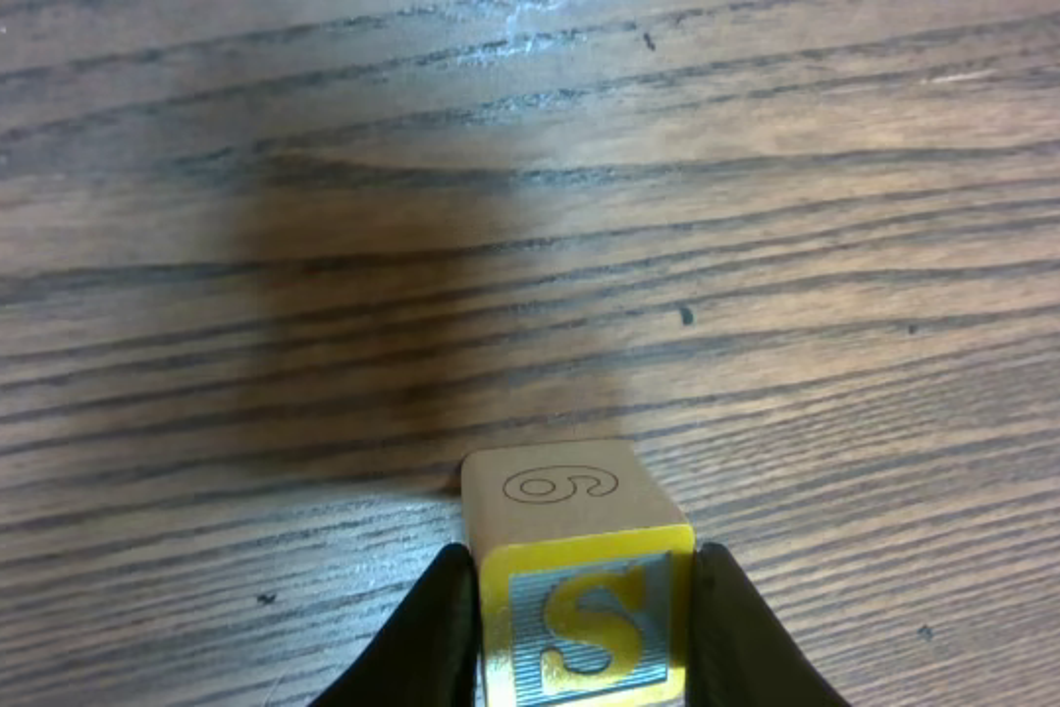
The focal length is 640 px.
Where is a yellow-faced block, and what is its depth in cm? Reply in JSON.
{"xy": [578, 529], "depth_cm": 8.5}
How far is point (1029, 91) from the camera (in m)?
0.12
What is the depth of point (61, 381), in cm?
9.1
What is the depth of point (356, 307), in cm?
9.8
